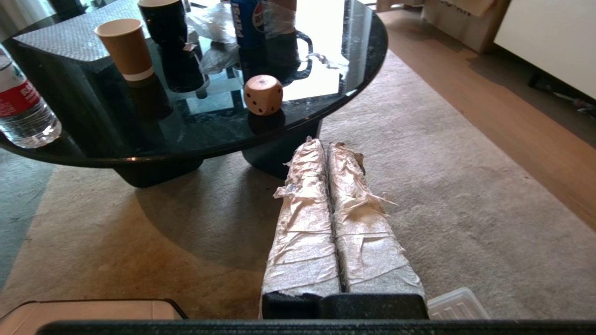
- I wonder if the surface at (491,20) is further away from the camera than the rug located at (442,185). Return a boolean.
- True
- What's the camera depth reading for the surface at (548,68)?
- About 48.0 inches
- How far back from the lens is the surface at (204,247)?
- About 33.0 inches
- i need the depth for the surface at (123,222)
- About 35.6 inches
- What's the depth to the surface at (218,303)?
- About 28.8 inches
